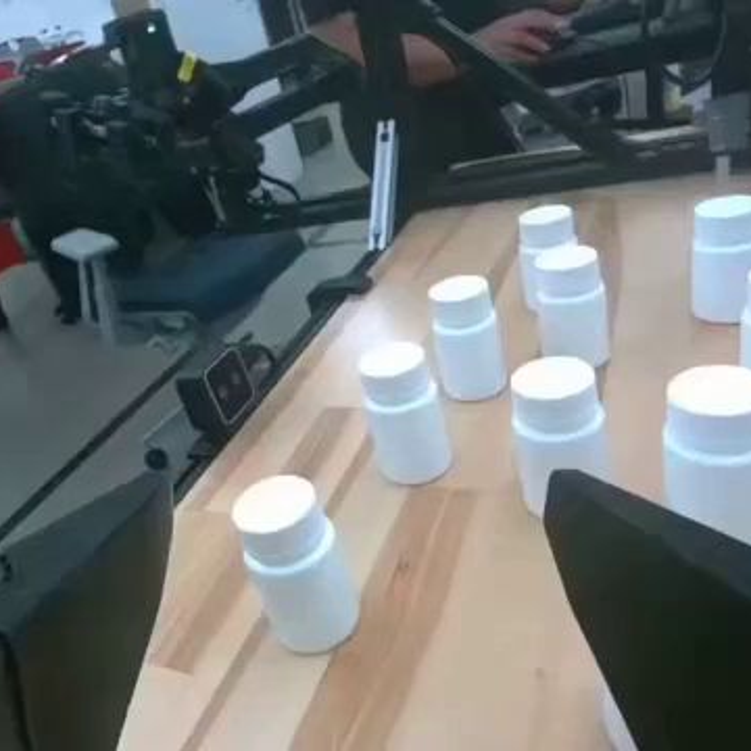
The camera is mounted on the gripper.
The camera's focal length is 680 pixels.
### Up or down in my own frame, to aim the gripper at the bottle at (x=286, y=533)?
Down

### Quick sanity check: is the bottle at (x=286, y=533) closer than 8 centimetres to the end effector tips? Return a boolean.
False

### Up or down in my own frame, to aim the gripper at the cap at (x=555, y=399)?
Down

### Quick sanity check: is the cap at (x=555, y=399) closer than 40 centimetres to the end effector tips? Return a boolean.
True

